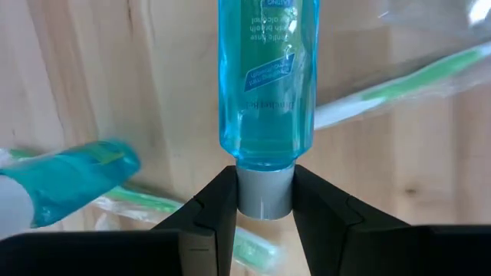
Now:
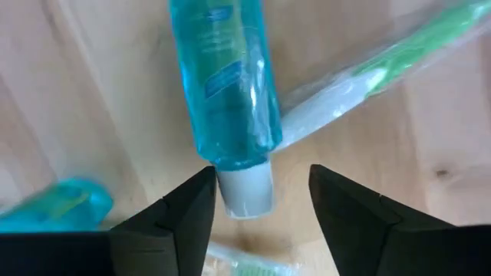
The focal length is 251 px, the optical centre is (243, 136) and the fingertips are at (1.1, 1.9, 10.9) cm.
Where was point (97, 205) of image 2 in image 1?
[128, 164]
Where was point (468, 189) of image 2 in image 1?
[429, 209]
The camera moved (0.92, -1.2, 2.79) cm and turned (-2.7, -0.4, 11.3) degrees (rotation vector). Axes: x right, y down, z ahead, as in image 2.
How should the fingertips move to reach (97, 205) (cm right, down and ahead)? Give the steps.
Match in image 1: (128, 164)
Lens distortion: small
Without the rotation = (128, 164) rotated by (2.7, 0.4, -11.3) degrees = (137, 174)
Disparity in x = 137 − 97 = 40 px
Pixels from centre = 137 − 243 = -106 px
Depth = (focal length × move right − pixels from centre × move ahead) / disparity = (251 × 0.92 − (-106) × 2.79) / 40 = (230.92 − (-295.74)) / 40 = 526.66 / 40 = 13.2 cm
Right of the camera = (x − centre x) × depth / focal length = (97 − 243) × 13.2 / 251 = -7.7 cm
Down from the camera = (y − centre y) × depth / focal length = (205 − 136) × 13.2 / 251 = 3.6 cm
From the fingertips = (right, down, depth) − fingertips = (-7.7, 3.6, 13.2) − (1.1, 1.9, 10.9) = (-8.8, 1.7, 2.3) cm
If I closed now, would that point be between the fingertips? no
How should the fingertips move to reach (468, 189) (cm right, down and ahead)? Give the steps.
Match in image 1: (429, 209)
Lens distortion: small
Without the rotation = (429, 209) rotated by (2.7, 0.4, -11.3) degrees = (440, 159)
Disparity in y = 159 − 189 = -30 px
Pixels from centre = 159 − 136 = 23 px
Depth = (focal length × move down − pixels from centre × move ahead) / disparity = (251 × (-1.2) − 23 × 2.79) / (-30) = (-301.2 − 64.17) / (-30) = -365.37 / (-30) = 12.2 cm
Right of the camera ≈ 11.1 cm
Down from the camera ≈ 2.6 cm
From the fingertips = (right, down, depth) − fingertips = (11.1, 2.6, 12.2) − (1.1, 1.9, 10.9) = (10.0, 0.7, 1.3) cm
If I closed now, would that point be between the fingertips? no
